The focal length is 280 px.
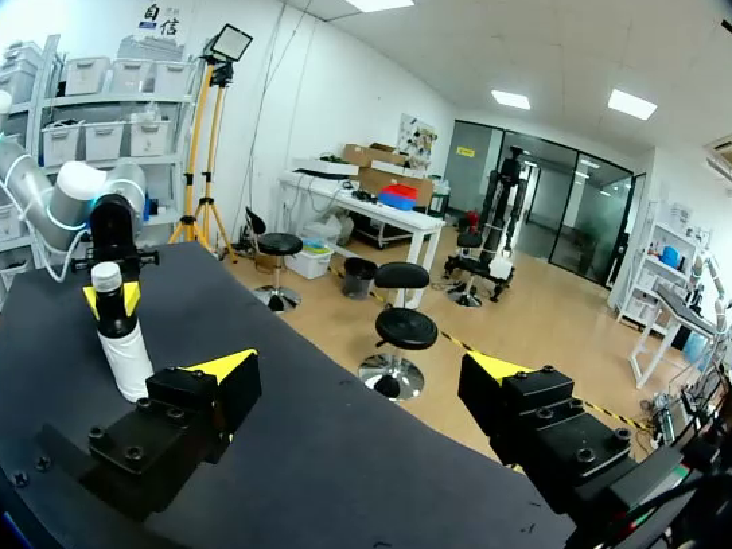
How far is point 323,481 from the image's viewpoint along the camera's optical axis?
268 millimetres

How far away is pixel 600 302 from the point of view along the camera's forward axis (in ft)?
10.613

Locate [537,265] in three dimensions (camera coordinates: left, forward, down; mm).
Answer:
(-2990, 4295, -114)

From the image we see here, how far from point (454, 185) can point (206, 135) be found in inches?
184.10

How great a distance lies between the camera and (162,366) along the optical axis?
0.355 m

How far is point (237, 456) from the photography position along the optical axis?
26.9 cm

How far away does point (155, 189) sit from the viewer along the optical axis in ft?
5.436

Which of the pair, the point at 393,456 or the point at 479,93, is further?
the point at 479,93

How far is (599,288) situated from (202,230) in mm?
5885

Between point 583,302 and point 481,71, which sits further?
point 583,302

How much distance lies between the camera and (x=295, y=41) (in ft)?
6.708

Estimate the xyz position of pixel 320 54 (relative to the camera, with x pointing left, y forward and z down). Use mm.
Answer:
(480, 2334, -2342)

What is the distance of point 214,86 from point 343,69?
162.9 centimetres

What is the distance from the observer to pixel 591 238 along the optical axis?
3.766 metres

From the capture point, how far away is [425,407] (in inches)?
54.33

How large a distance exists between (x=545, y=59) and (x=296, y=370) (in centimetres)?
322.8

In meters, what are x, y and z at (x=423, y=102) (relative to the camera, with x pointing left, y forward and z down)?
(-0.965, 4.023, -2.834)

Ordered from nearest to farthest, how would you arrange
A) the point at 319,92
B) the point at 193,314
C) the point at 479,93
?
the point at 193,314, the point at 319,92, the point at 479,93

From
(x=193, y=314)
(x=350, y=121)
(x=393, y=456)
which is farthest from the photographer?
(x=350, y=121)

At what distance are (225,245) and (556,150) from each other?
5264mm

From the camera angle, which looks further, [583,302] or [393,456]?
[583,302]

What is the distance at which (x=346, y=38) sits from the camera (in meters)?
2.436

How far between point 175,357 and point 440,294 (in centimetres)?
258.2
